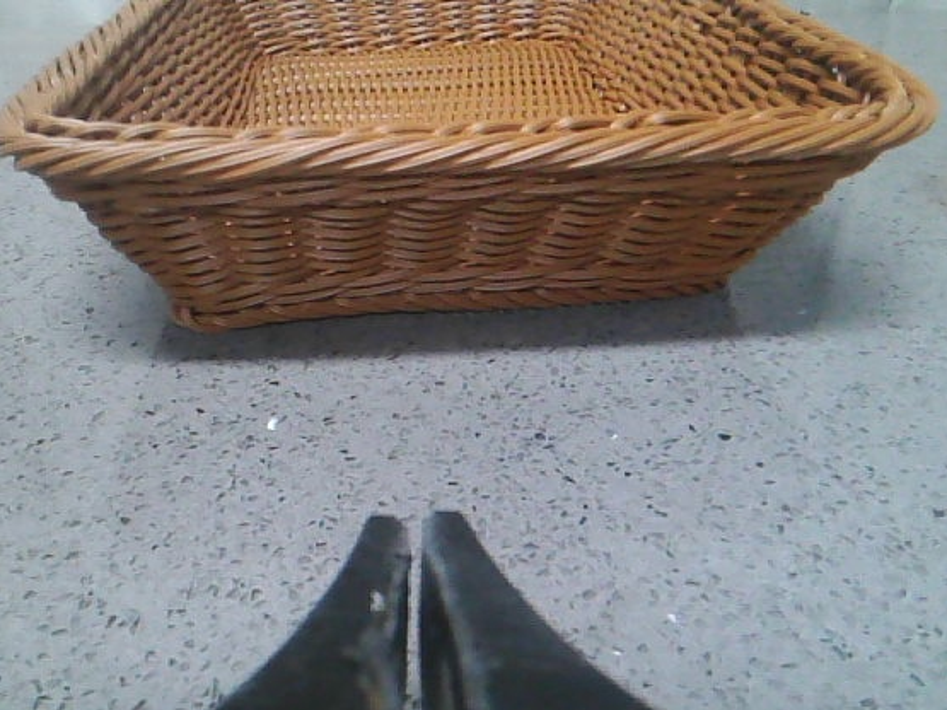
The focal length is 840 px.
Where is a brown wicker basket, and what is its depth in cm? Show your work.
Position in the image: (459, 214)
Endpoints: (14, 165), (869, 165)
Apparent span = 869 − 14 = 855 px
Real span ≈ 20.9 cm
Distance = focal length × real span / apparent span = 840 × 20.9 / 855 = 20.5 cm
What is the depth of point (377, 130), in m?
0.200
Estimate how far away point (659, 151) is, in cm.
19.7
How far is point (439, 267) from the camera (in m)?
0.238
